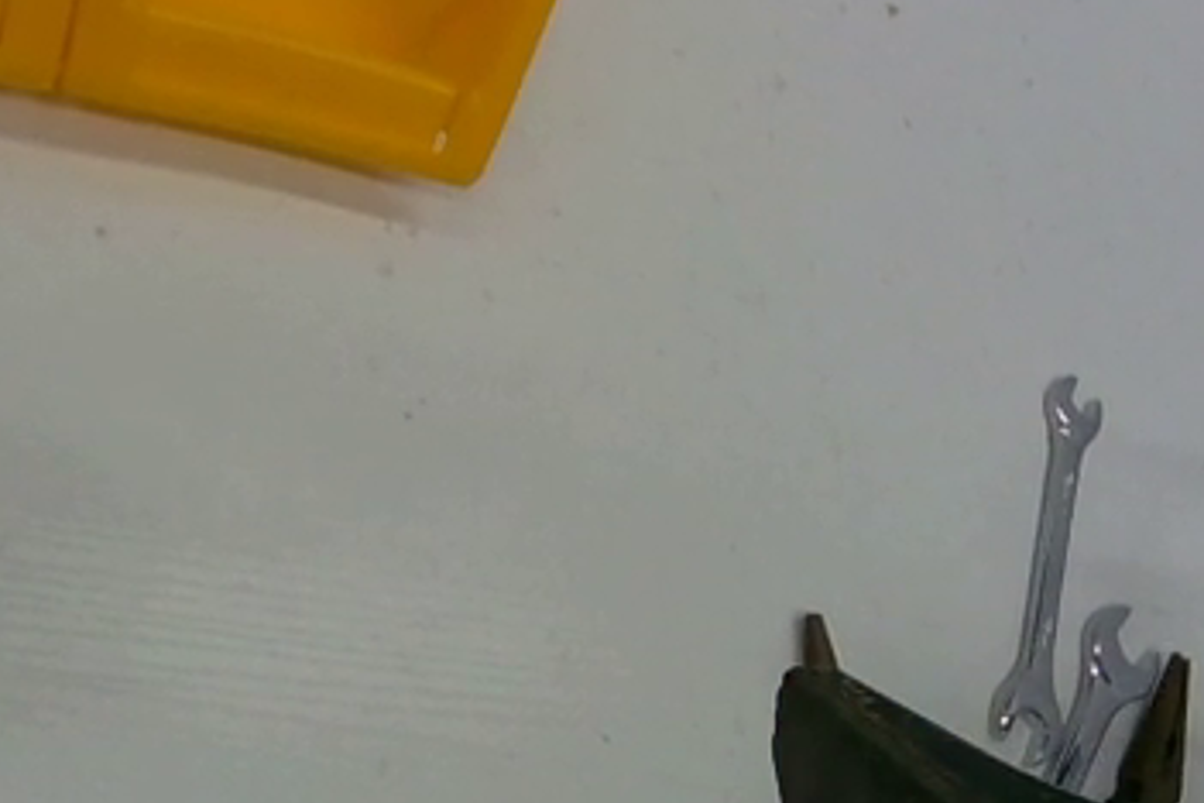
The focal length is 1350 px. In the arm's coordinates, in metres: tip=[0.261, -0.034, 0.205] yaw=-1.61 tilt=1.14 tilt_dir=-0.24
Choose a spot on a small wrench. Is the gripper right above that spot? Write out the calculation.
Small wrench: pixel (1023, 698)
Going straight down, the gripper lands at: (66, 777)
Offset right in the image ≈ 0.326 m
Offset up in the image ≈ 0.033 m
Image right, in the arm's axes = (cos(yaw), sin(yaw)) = (cos(-1.61), sin(-1.61)) = (-0.039, -0.999)
Image up, in the arm's axes = (-sin(yaw), cos(yaw)) = (0.999, -0.039)
Move = offset right × image right + offset up × image up = 0.326 × (-0.039, -0.999) + 0.033 × (0.999, -0.039) = (0.020, -0.327) m
Target = tip + move = (0.261, -0.034) + (0.020, -0.327) = (0.281, -0.361) m
Length of the move = √(0.020² + (-0.327)²) = 0.328 m
Lined up (within 0.02 m)? 0.328 ≥ 0.02, so no
